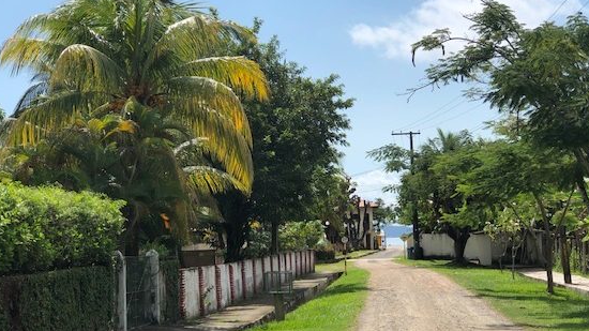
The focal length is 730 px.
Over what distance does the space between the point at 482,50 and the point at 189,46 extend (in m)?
7.48

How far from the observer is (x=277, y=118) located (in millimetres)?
30202

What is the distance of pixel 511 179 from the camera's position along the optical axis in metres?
20.2

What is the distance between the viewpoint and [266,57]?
102 feet

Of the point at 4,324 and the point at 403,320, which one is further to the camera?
the point at 403,320

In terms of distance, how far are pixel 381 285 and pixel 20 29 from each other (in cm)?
1841

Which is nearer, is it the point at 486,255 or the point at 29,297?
the point at 29,297

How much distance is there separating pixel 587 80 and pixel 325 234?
61.5 meters

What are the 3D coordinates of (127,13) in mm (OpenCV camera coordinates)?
(-4074, -3722, 18084)

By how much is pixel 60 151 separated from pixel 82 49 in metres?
2.24

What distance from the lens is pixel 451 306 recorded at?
2061 centimetres

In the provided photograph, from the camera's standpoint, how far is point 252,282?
29.0 meters

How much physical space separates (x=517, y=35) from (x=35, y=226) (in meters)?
13.4

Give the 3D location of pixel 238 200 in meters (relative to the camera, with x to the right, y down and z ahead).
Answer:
(-2.36, 1.49, 30.94)

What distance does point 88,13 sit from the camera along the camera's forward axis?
59.1 ft

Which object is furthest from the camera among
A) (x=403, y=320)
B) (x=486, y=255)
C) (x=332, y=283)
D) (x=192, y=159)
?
(x=486, y=255)

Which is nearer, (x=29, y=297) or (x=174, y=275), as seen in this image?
(x=29, y=297)

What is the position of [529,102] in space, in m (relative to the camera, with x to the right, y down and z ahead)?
(5.52, -1.48, 17.11)

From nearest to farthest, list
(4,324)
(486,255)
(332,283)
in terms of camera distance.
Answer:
1. (4,324)
2. (332,283)
3. (486,255)

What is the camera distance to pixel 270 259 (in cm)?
3347

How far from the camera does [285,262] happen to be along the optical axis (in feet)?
122

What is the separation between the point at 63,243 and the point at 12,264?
5.10 ft
